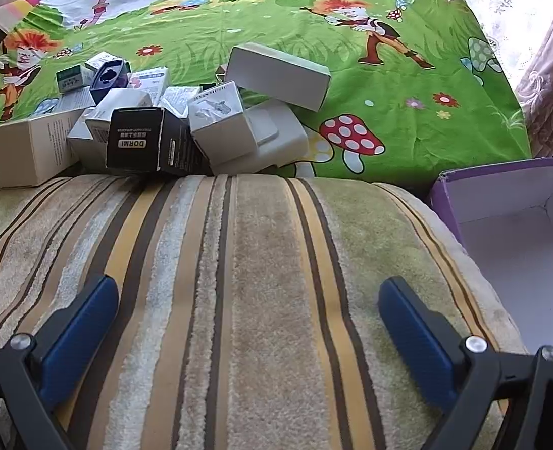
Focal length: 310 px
The z-distance from the camera to the spot at x=187, y=205 is 15.4 cm.
The distance between the lens and the spot at x=483, y=212 is 31.7 cm.
The spot at x=380, y=401 and the spot at x=187, y=205 are 12.5 cm apart.
Seen from the camera, the spot at x=266, y=385 lies at a depth of 8.2 cm.
Measured from the camera, the spot at x=37, y=0 is 39.0 cm away.
Of the spot at x=27, y=101 and the spot at x=380, y=401, the one with the larger depth is the spot at x=27, y=101.
The distance from the camera to the spot at x=51, y=256 is 11.9 cm.
